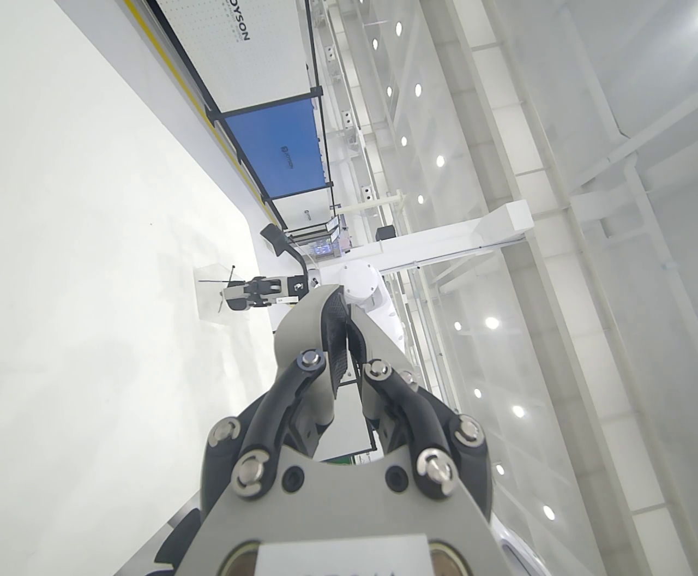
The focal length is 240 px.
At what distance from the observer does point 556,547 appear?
9.554 feet

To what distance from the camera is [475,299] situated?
11.527ft

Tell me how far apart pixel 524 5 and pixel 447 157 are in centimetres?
138.8

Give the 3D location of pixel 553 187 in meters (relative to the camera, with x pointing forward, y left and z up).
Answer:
(2.278, -2.015, 0.957)

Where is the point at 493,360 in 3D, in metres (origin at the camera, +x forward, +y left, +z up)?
(3.366, -2.150, -0.988)

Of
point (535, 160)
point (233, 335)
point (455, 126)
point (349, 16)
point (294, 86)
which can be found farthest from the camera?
point (349, 16)

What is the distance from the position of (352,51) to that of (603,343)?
559.5cm

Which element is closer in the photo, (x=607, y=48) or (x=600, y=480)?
(x=607, y=48)

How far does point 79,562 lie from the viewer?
186mm

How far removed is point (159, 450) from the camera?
28.3 cm

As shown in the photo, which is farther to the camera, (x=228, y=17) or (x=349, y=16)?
(x=349, y=16)

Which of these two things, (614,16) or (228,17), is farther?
(614,16)

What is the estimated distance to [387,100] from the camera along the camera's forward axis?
4275mm

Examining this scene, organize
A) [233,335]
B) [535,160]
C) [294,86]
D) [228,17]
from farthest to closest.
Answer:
[535,160]
[294,86]
[228,17]
[233,335]

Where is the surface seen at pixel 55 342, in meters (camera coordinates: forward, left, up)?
(0.201, 0.236, -0.044)

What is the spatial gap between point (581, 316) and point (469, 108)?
257.7 centimetres

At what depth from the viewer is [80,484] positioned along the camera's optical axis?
0.198 meters

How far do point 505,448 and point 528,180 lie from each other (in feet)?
11.606

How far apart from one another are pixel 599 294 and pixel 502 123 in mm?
1831

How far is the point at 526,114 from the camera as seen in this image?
238.9 centimetres

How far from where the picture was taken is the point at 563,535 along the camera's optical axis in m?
2.797

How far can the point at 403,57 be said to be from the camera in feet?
12.200

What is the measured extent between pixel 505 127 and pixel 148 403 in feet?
10.843
